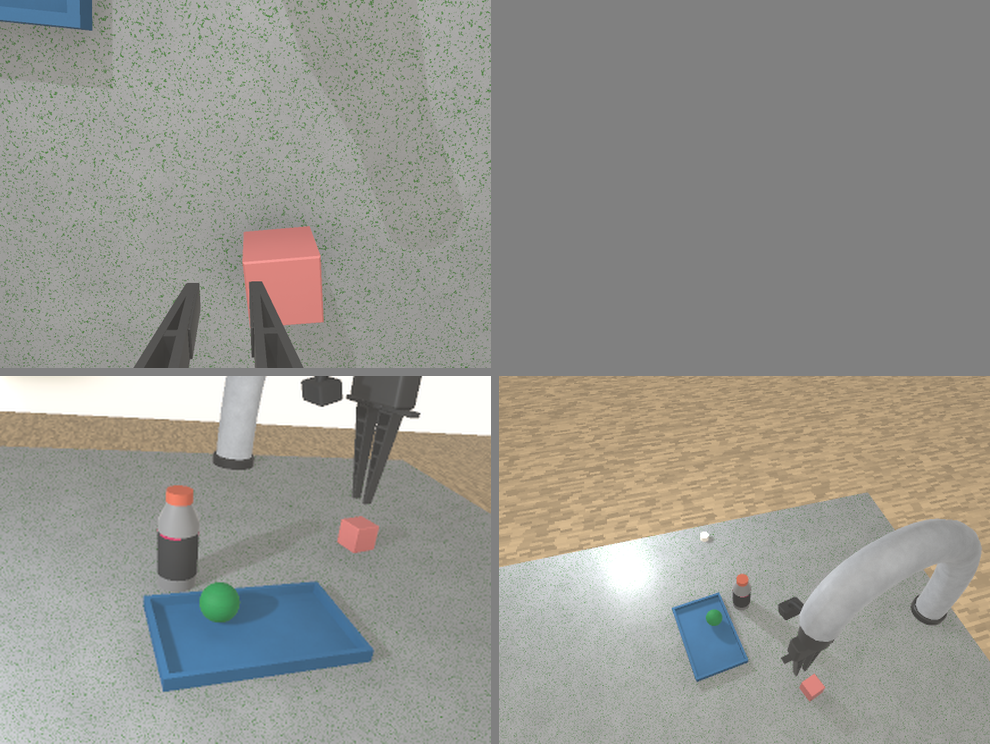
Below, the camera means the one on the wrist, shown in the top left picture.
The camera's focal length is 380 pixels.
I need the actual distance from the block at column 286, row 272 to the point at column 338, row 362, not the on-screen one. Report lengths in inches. about 4 in
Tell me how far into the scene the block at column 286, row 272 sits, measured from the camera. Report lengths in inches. about 8 in
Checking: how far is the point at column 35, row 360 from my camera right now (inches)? about 10 in
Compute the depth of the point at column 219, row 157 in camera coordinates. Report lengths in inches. about 8 in
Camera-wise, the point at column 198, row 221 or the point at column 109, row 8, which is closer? the point at column 109, row 8
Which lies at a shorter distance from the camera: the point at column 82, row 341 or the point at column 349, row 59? the point at column 349, row 59
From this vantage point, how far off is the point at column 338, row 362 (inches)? about 10 in
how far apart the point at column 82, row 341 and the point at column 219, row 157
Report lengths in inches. about 6 in
